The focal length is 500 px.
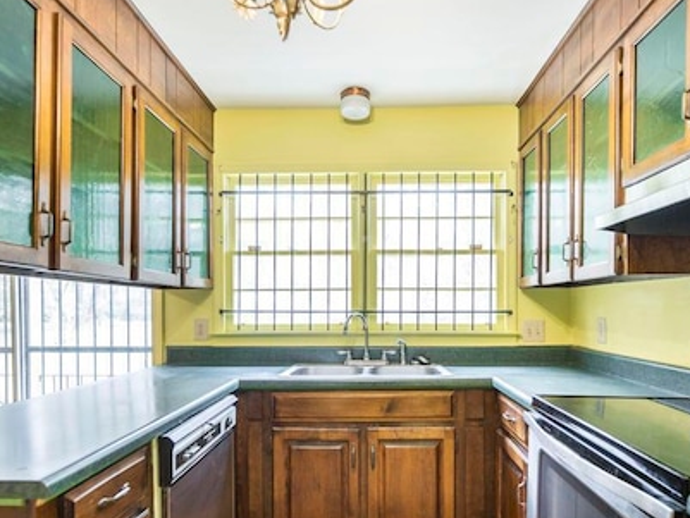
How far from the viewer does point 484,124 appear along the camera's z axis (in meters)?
2.78

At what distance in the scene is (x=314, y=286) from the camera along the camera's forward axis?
281cm

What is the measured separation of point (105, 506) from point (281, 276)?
176 cm

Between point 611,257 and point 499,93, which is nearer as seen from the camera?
point 611,257

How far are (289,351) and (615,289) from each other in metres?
1.66

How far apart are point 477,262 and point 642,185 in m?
1.47

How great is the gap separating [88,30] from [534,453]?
1933 millimetres

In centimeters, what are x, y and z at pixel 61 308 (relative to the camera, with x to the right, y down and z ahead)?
(-183, 34, 330)

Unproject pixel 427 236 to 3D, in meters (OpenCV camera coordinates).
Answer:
(0.47, -0.12, 2.80)

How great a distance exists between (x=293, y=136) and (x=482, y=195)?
3.63 ft

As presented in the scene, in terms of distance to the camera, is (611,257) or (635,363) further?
(635,363)

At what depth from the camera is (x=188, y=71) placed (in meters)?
2.45

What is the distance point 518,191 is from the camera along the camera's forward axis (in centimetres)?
269

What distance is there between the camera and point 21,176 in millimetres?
1362

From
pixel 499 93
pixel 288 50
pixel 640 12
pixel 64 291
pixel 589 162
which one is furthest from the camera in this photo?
pixel 64 291

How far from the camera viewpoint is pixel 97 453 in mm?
1116

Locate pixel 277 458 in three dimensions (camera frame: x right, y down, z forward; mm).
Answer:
(-288, 876, 2121)

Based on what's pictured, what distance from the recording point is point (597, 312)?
237cm

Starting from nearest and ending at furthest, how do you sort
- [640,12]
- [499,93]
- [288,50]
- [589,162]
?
[640,12]
[589,162]
[288,50]
[499,93]

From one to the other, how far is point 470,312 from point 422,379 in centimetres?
77

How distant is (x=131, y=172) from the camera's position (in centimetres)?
196

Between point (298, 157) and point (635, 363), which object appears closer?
point (635, 363)

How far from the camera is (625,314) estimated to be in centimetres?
212
